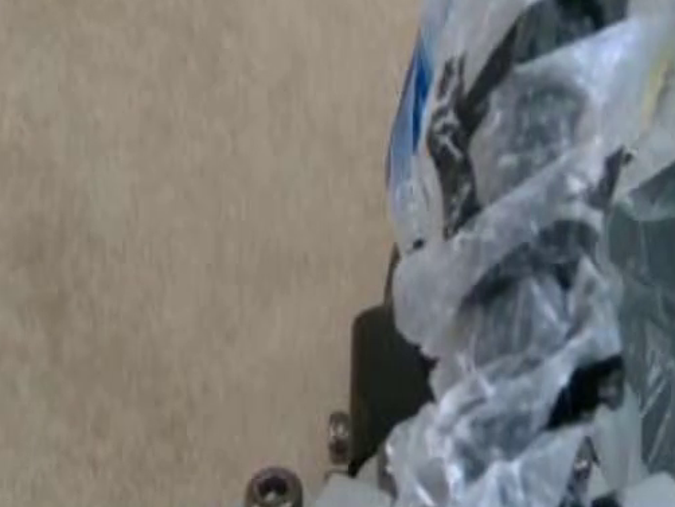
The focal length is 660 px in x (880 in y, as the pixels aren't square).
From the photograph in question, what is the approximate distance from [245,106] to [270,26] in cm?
4.9

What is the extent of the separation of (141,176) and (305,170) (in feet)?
0.362

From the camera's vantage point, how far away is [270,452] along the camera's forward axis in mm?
419

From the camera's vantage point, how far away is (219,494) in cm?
41.6

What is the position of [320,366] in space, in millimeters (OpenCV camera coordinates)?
(-10, 57, 432)

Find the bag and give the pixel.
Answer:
(502,416)

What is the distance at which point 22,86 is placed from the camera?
457mm

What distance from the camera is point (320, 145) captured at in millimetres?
463

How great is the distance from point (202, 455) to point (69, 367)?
0.095 m

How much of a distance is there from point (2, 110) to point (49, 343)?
0.124 meters

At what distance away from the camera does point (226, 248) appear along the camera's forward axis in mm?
445

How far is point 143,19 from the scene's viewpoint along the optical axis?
1.542 ft

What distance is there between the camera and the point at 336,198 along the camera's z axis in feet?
1.498

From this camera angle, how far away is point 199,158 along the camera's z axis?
45.5 cm

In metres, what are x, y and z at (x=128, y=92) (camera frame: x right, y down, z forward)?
(-0.142, -0.082, 0.461)
